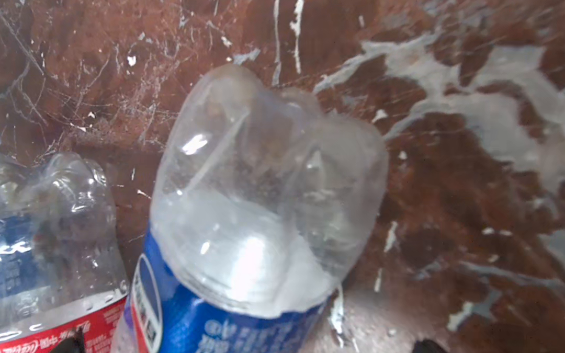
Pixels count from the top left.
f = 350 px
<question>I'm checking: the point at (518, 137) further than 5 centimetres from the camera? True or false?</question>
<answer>True.</answer>
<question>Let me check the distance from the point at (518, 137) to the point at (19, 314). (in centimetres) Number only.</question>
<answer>17.8</answer>
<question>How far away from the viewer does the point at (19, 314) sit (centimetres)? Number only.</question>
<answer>13.0</answer>
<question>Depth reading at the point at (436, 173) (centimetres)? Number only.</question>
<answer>11.3</answer>
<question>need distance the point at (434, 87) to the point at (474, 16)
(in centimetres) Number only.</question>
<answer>2.0</answer>
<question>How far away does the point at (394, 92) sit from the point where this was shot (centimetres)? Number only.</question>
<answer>11.6</answer>
